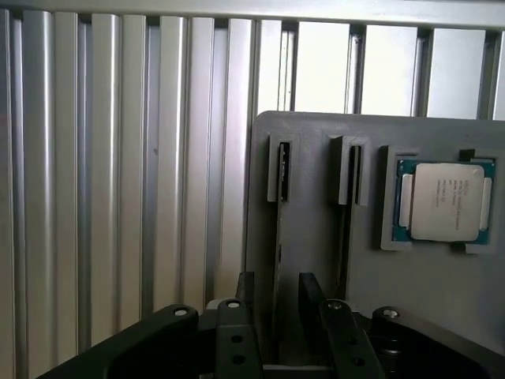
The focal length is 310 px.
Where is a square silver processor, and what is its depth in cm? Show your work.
Location: (446, 215)
Edges: (445, 241), (449, 164)
Apparent size = √((449 − 445)² + (241 − 164)²) = 77 px
Actual size ≈ 4.2 cm
Distance = focal length × actual size ÷ apparent size = 310 × 4.2 ÷ 77 = 16.9 cm
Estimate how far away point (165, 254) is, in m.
0.191
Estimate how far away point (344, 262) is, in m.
0.176
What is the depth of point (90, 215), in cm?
19.0
